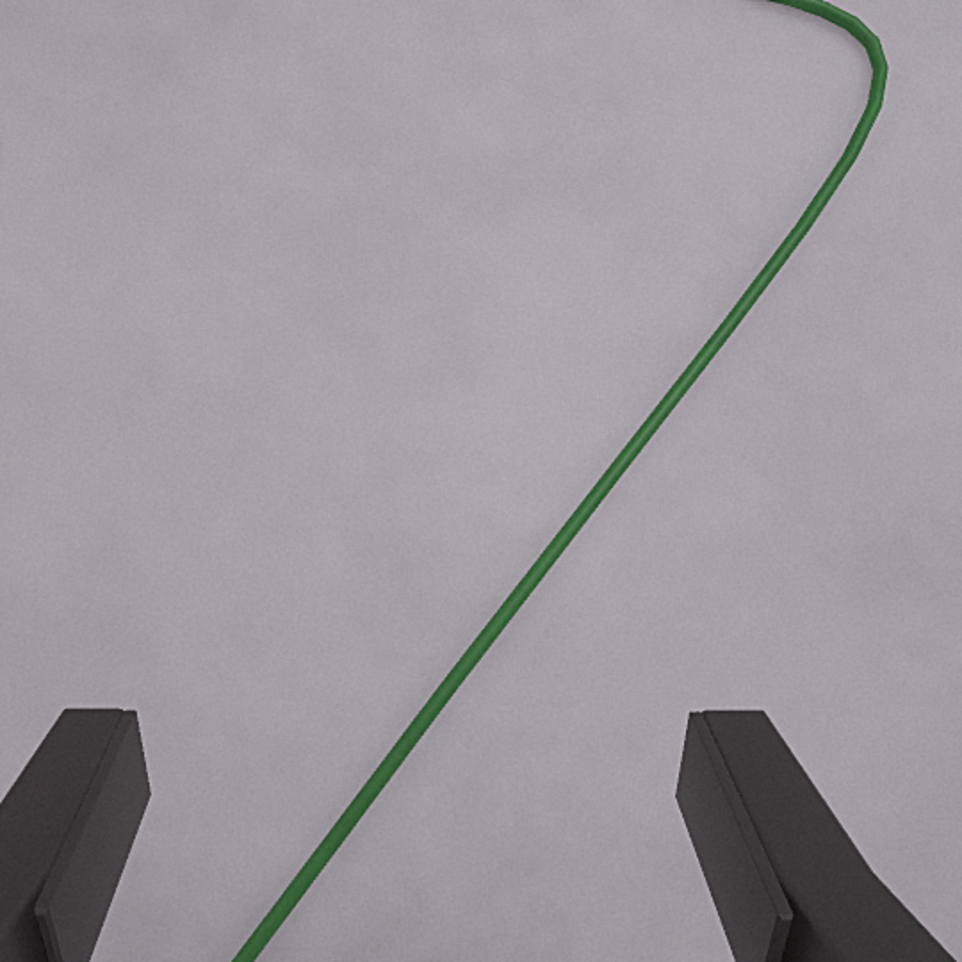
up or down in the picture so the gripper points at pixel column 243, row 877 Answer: down
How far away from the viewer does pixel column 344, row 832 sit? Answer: 169 mm
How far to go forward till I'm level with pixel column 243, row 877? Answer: 34 mm
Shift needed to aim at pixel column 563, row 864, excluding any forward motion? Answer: right 31 mm, then down 64 mm
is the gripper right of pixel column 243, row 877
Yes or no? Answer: yes
